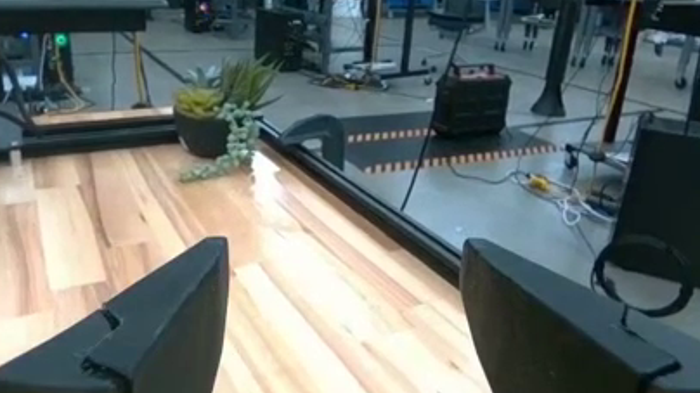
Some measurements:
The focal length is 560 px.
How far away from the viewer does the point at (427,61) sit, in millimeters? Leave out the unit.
4980
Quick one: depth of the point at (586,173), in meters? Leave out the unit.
2.998
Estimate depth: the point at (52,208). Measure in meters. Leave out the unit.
0.531
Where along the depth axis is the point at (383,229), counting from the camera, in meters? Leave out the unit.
0.560
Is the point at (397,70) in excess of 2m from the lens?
Yes.
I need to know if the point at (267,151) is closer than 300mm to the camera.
No.
